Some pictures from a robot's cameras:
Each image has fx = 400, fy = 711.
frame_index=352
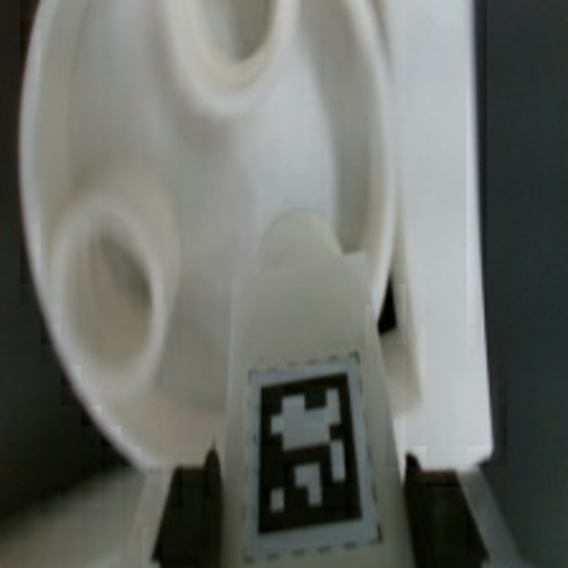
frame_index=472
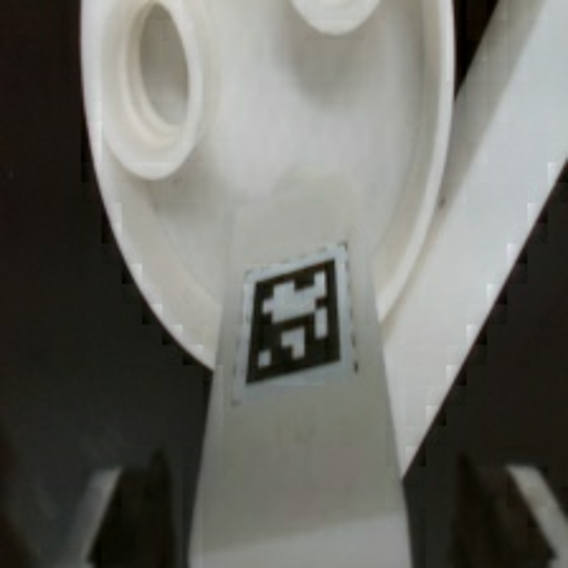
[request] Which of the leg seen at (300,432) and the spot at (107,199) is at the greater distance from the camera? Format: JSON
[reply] {"estimate": "spot at (107,199)"}
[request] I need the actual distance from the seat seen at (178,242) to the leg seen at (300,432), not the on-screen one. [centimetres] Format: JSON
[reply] {"estimate_cm": 8.0}
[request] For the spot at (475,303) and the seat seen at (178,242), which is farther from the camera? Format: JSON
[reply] {"estimate": "seat seen at (178,242)"}
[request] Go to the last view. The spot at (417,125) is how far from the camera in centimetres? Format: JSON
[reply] {"estimate_cm": 12.8}
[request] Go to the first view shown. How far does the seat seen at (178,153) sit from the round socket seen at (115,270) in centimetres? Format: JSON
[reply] {"estimate_cm": 3.1}
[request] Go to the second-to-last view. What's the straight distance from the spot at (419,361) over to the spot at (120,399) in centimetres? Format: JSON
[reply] {"estimate_cm": 9.2}
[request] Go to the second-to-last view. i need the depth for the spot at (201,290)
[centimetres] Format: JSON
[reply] {"estimate_cm": 13.6}
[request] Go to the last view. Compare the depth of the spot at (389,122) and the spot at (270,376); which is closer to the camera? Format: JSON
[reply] {"estimate": "spot at (270,376)"}
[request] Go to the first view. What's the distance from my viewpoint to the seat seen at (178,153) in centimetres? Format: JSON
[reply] {"estimate_cm": 12.6}
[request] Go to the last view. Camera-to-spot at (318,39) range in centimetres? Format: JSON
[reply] {"estimate_cm": 12.8}
